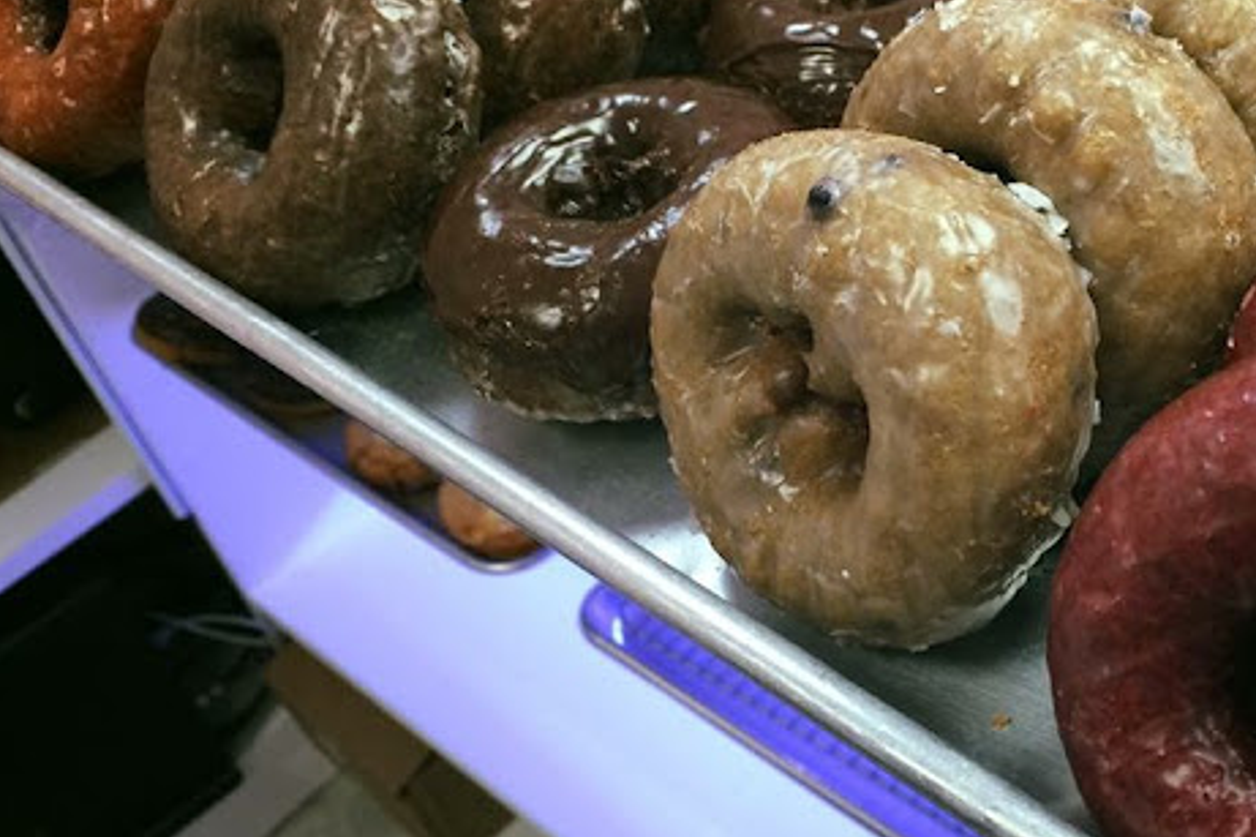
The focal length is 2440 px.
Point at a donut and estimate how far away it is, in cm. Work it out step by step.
Position in the image: (875, 380)
Edge pixels: (805, 134), (941, 636)
Size in the image = √((941 − 805)² + (636 − 134)²) = 520 px
Actual size ≈ 9.5 cm
Depth = focal length × actual size ÷ size in the image = 2440 × 9.5 ÷ 520 = 44.6 cm
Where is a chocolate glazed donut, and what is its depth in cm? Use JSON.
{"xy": [309, 113], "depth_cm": 54.2}
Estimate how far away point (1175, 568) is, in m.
0.41
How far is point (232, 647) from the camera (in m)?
0.87
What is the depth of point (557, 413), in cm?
53.3
